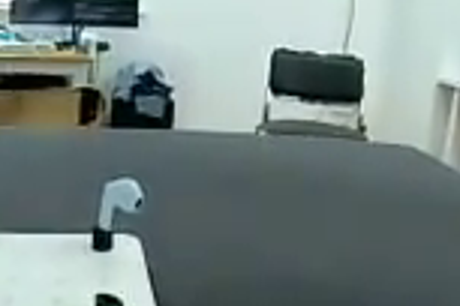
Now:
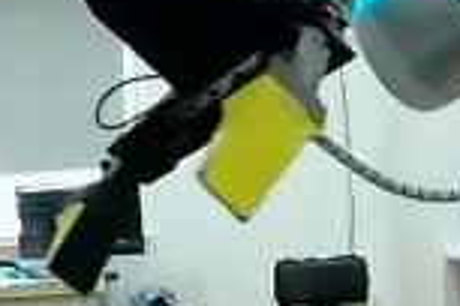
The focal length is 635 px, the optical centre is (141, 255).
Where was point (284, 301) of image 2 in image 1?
[277, 90]
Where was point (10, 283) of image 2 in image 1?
out of view
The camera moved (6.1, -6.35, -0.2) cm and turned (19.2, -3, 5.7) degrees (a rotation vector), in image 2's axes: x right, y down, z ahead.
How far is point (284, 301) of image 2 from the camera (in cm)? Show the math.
Match in image 1: (277, 90)
Lens distortion: too large to triangulate
Estimated depth ≈ 205.8 cm
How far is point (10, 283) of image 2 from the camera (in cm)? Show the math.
Match in image 1: out of view, so can't triangulate
Estimated depth ≈ 247.4 cm
